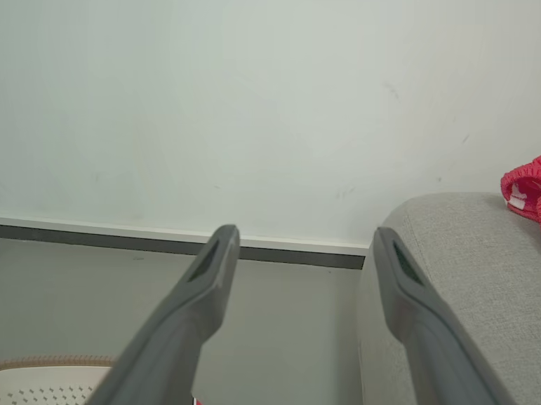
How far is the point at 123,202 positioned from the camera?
0.84 meters

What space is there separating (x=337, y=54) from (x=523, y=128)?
1.258 ft

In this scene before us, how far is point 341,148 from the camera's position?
68.6 cm

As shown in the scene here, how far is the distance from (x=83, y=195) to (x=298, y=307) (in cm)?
56.5

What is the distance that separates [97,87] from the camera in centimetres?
71.8

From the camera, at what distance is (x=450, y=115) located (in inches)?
24.19

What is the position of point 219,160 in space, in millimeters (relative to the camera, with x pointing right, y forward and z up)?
(-107, 746, 89)

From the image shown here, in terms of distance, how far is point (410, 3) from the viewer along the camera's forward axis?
548mm

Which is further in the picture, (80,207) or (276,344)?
(80,207)

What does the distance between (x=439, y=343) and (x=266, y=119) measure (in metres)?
0.65

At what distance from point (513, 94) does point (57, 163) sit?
0.96 meters

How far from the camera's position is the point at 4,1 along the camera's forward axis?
670 mm

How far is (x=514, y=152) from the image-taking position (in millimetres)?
622

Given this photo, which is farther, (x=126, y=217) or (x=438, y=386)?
(x=126, y=217)

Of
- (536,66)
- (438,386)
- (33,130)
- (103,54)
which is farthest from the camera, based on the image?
(33,130)

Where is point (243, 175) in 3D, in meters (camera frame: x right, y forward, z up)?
(-0.059, 0.752, 0.058)

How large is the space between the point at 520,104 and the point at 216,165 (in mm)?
611

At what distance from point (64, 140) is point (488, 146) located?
2.910 ft

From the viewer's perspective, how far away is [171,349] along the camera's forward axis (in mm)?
69

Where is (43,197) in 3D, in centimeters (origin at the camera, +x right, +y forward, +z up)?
(-54.3, 86.9, 1.2)

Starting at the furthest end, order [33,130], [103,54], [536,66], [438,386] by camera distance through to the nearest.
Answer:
1. [33,130]
2. [103,54]
3. [536,66]
4. [438,386]

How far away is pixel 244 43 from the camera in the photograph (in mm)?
630

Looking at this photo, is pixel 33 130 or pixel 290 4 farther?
pixel 33 130
